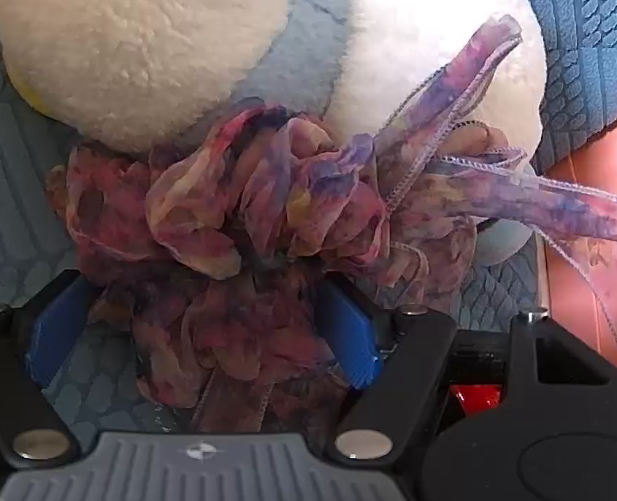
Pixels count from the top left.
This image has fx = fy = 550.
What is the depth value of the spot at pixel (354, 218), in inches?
About 5.1in from the camera.

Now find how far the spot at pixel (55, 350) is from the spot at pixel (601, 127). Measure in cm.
About 31.8cm apart.

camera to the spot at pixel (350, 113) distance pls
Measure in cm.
Its depth is about 16.6cm.

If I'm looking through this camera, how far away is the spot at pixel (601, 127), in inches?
That's 11.6in.

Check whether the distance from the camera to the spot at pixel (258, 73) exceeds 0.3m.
No

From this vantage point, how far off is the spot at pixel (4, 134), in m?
The camera is 0.173m from the spot at pixel (4, 134).

